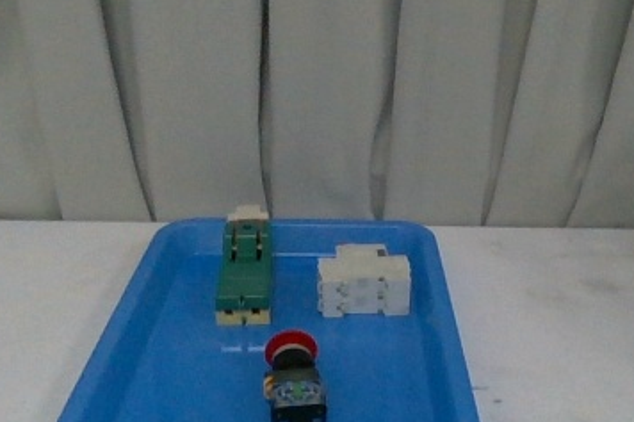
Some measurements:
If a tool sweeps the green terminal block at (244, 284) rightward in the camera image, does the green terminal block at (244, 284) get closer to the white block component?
yes
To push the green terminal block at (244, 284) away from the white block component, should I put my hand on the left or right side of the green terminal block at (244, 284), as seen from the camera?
right
